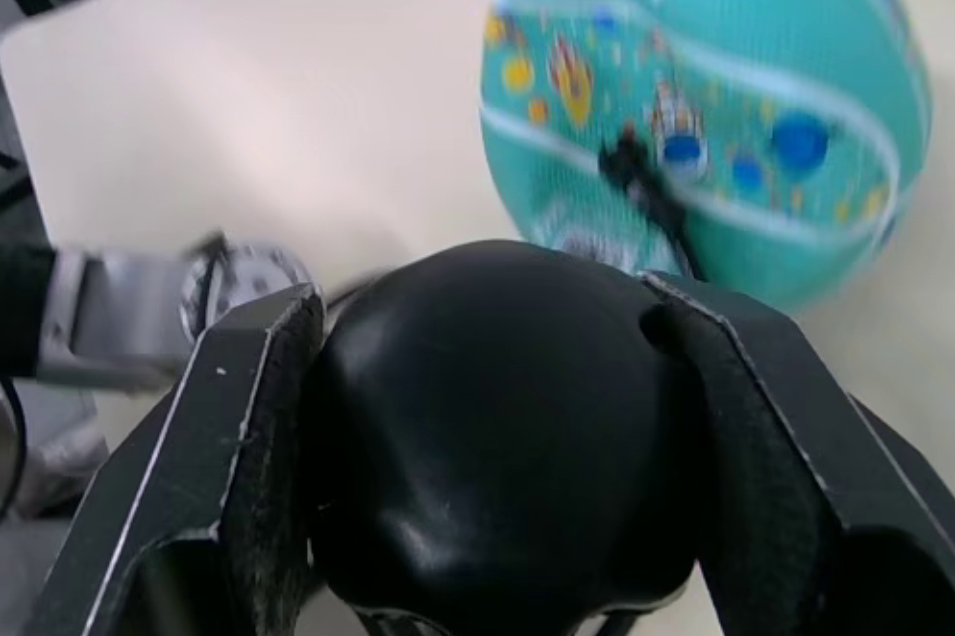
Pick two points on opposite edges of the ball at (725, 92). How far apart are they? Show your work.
Actual span ≈ 17.3 cm
Endpoints: (484, 33), (928, 143)
Span in the image = sqrt((928 - 484)^2 + (143 - 33)^2) = 457 px
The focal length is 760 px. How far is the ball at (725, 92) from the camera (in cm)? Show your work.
Depth = focal length * actual span / span in the image = 760 * 17.3 / 457 = 28.8 cm
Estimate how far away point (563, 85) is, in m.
0.31
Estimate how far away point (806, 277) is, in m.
0.26
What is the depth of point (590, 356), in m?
0.08
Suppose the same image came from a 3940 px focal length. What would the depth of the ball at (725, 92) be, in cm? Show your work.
Depth = focal length * actual span / span in the image = 3940 * 17.3 / 457 = 149.2 cm
